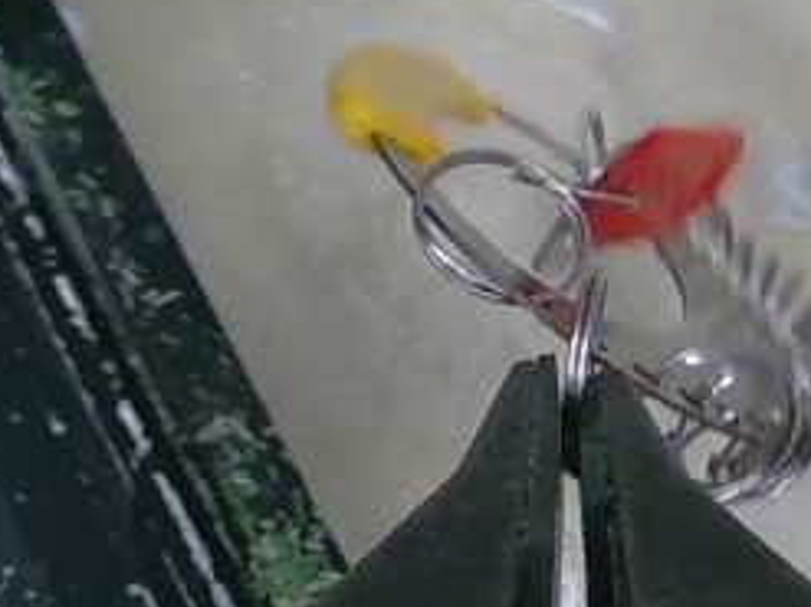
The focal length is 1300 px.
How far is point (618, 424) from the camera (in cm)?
11.5
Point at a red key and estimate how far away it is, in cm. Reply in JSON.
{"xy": [668, 168], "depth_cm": 30.6}
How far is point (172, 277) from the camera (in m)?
0.337
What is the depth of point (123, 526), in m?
0.330
